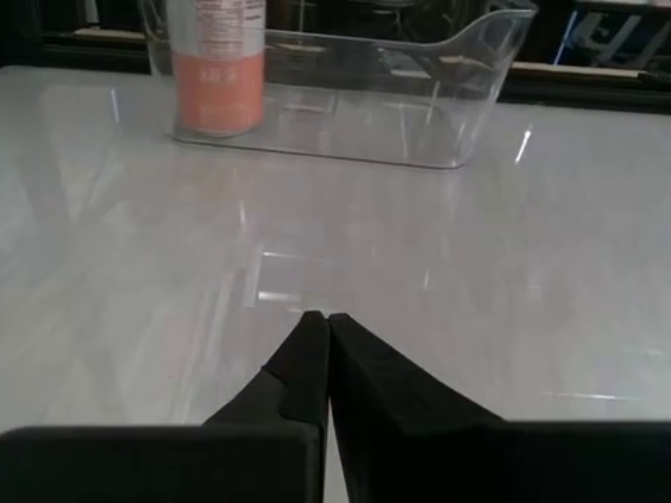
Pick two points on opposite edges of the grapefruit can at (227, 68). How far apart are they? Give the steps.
Actual span ≈ 5.9 cm
Opposite edges: (174, 68), (263, 68)
Apparent span = 263 − 174 = 89 px
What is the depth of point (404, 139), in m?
0.310
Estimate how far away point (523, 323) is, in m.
0.208
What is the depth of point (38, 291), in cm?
20.5
